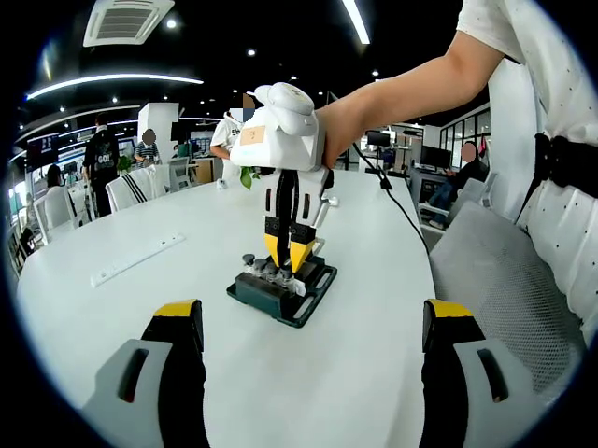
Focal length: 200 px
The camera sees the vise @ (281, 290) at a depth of 9.2 inches.
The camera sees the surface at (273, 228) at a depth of 9.2 inches.
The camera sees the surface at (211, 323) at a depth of 9.1 inches.
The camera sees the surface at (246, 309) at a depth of 10.6 inches.
